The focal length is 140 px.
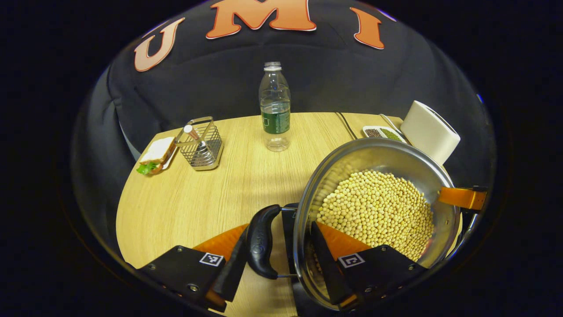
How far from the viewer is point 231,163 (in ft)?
0.868

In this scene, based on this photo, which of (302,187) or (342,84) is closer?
(302,187)

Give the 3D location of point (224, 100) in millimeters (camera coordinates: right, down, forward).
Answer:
(-184, -217, 388)

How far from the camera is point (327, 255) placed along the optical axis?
7.7cm

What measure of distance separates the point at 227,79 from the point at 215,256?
0.446 metres

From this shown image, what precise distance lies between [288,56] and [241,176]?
14.19 inches

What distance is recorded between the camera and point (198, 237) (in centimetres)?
15.4

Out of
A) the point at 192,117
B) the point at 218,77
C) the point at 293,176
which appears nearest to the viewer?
the point at 293,176

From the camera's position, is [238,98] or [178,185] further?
[238,98]

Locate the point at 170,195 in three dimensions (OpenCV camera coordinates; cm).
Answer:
(-21.9, 7.8, 20.5)

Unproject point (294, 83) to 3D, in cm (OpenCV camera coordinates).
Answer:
(3.9, -25.1, 34.8)

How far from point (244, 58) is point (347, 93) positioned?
332 millimetres

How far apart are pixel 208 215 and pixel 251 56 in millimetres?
426

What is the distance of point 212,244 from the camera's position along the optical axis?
8.8 cm

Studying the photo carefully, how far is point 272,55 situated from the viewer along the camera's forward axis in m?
0.276

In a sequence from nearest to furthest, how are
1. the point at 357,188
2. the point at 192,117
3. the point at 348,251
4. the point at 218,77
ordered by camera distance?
the point at 348,251 < the point at 357,188 < the point at 218,77 < the point at 192,117

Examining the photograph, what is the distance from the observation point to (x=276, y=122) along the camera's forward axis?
0.234 metres

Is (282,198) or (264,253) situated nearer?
(264,253)

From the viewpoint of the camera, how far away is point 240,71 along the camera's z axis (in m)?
0.312

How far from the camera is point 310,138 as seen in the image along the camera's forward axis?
314 millimetres

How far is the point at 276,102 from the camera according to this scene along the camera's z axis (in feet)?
0.662

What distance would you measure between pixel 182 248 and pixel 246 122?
1.219 ft

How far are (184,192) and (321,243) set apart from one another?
24.4cm
